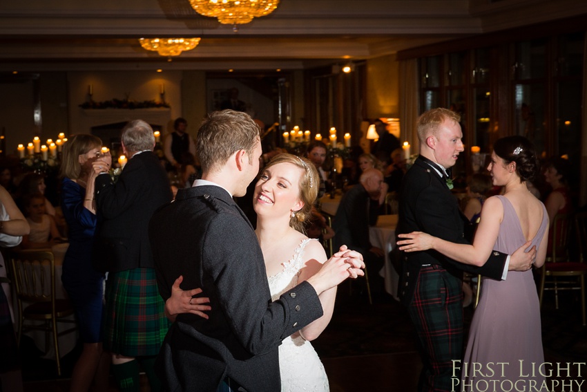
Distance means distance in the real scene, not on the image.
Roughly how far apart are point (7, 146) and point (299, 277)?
1669 cm

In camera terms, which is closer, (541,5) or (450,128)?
(450,128)

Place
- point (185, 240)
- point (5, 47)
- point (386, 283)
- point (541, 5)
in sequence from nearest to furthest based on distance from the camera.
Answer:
point (185, 240) < point (386, 283) < point (541, 5) < point (5, 47)

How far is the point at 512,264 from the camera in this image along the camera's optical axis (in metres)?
3.03

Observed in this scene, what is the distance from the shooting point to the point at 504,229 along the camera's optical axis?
3.11m

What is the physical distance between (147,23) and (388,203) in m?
4.21

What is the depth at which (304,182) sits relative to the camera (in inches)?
91.2

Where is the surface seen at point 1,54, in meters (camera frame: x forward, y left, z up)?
(14.24, 6.25, 3.02)

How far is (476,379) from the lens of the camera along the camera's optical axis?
305 centimetres

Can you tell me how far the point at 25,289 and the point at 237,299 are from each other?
4.08m

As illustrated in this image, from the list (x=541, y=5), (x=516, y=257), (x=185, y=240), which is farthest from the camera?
(x=541, y=5)

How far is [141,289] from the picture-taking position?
11.4ft

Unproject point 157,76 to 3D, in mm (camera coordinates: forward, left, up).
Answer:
(17422, 3576, 3133)

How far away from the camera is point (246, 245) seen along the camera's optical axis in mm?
1751

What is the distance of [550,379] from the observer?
4.42 meters

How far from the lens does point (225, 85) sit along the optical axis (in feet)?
60.1

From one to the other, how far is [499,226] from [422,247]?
40cm

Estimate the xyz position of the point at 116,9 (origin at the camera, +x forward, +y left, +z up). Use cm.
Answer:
(875, 233, 246)

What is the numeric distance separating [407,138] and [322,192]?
6.59 m

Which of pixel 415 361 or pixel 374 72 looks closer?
pixel 415 361

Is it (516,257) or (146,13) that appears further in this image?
(146,13)

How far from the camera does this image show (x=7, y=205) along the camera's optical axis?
3.38 meters

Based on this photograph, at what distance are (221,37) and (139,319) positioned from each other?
7.09m
